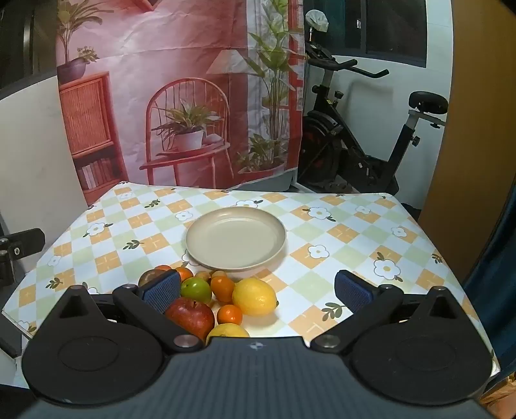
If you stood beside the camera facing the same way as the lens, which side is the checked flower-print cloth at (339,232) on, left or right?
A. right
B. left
A
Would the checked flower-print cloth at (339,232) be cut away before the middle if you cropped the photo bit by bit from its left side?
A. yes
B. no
B
